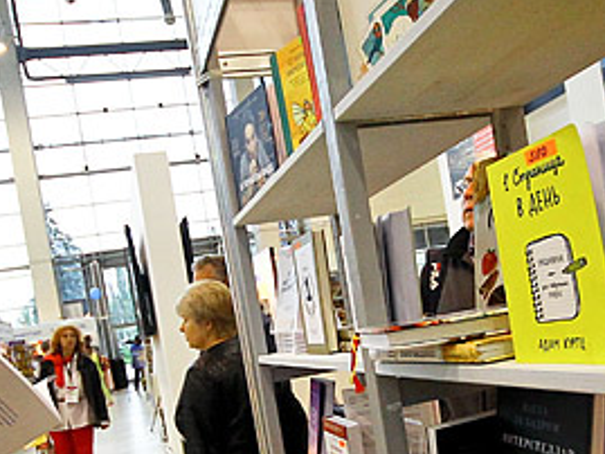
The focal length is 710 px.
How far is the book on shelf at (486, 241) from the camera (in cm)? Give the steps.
Edges: (483, 160), (491, 308)
Actual span ≈ 25.3 cm
Apparent span = √((491 − 483)² + (308 − 160)²) = 148 px
Depth = focal length × actual span ÷ apparent span = 710 × 25.3 ÷ 148 = 121.4 cm
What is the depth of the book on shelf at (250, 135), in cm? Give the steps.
Edges: (265, 81), (244, 204)
Actual span ≈ 32.8 cm
Apparent span = √((265 − 244)² + (204 − 81)²) = 125 px
Depth = focal length × actual span ÷ apparent span = 710 × 32.8 ÷ 125 = 186.3 cm
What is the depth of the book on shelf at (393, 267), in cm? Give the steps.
Edges: (389, 212), (406, 324)
Actual span ≈ 22.1 cm
Apparent span = √((406 − 389)² + (324 − 212)²) = 113 px
Depth = focal length × actual span ÷ apparent span = 710 × 22.1 ÷ 113 = 138.9 cm
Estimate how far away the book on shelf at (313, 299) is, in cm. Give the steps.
Edges: (306, 232), (322, 353)
Actual span ≈ 29.2 cm
Apparent span = √((322 − 306)² + (353 − 232)²) = 122 px
Depth = focal length × actual span ÷ apparent span = 710 × 29.2 ÷ 122 = 169.9 cm
